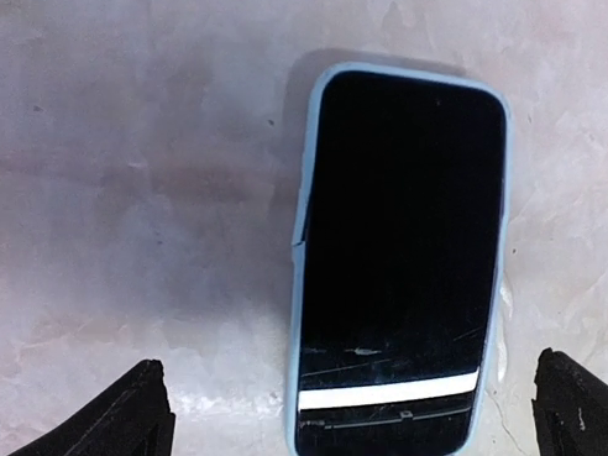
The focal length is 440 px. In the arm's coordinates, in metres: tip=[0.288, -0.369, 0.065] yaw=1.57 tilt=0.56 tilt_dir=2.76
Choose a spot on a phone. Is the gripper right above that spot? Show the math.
Phone: pixel (398, 237)
Where the gripper would land: (318, 330)
Offset right in the picture: about 0.028 m
Offset up in the picture: about 0.031 m
Picture right, in the arm's axes = (cos(yaw), sin(yaw)) = (cos(1.57), sin(1.57)) = (0.001, 1.000)
Picture up, in the arm's axes = (-sin(yaw), cos(yaw)) = (-1.000, 0.001)
Move = offset right * picture right + offset up * picture up = 0.028 * (0.001, 1.000) + 0.031 * (-1.000, 0.001) = (-0.031, 0.028) m
Goal = tip + move = (0.288, -0.369) + (-0.031, 0.028) = (0.257, -0.341) m
Length of the move = sqrt((-0.031)^2 + 0.028^2) = 0.042 m
Lined up (within 0.02 m)? 0.042 >= 0.02, so no
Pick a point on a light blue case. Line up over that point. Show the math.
Light blue case: pixel (310, 145)
Where the gripper would land: (318, 330)
Offset right in the picture: about -0.001 m
Offset up in the picture: about 0.062 m
Picture right, in the arm's axes = (cos(yaw), sin(yaw)) = (cos(1.57), sin(1.57)) = (0.001, 1.000)
Picture up, in the arm's axes = (-sin(yaw), cos(yaw)) = (-1.000, 0.001)
Move = offset right * picture right + offset up * picture up = -0.001 * (0.001, 1.000) + 0.062 * (-1.000, 0.001) = (-0.062, -0.001) m
Goal = tip + move = (0.288, -0.369) + (-0.062, -0.001) = (0.226, -0.370) m
Length of the move = sqrt((-0.062)^2 + (-0.001)^2) = 0.062 m
Lined up to begin with (within 0.02 m)? 0.062 >= 0.02, so no
